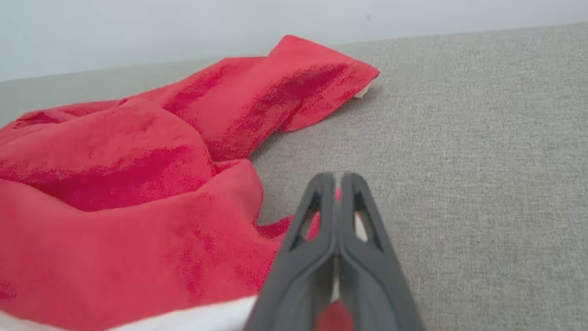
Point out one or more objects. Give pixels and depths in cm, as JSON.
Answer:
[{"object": "garment", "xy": [301, 81], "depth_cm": 27.0}]

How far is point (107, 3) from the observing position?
0.745m

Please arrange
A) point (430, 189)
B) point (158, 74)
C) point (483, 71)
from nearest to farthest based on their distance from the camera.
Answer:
1. point (430, 189)
2. point (483, 71)
3. point (158, 74)

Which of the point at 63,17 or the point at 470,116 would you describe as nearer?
the point at 470,116

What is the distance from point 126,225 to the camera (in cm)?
18.6

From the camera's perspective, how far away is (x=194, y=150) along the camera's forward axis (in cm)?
24.0

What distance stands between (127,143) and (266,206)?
0.269 ft

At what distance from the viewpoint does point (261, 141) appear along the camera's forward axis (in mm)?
279

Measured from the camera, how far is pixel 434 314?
0.173 m

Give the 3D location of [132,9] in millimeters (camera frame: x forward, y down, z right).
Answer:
(738, -261, -268)

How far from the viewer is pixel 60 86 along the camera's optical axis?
0.522m

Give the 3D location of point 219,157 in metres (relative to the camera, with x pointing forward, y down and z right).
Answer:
(0.269, -0.005, -0.045)

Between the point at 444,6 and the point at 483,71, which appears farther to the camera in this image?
the point at 444,6

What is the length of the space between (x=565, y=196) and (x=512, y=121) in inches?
2.41

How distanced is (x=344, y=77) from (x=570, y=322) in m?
0.183

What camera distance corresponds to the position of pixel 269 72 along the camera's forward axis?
0.275m

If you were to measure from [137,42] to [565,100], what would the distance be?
0.724 metres

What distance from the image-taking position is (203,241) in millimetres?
175
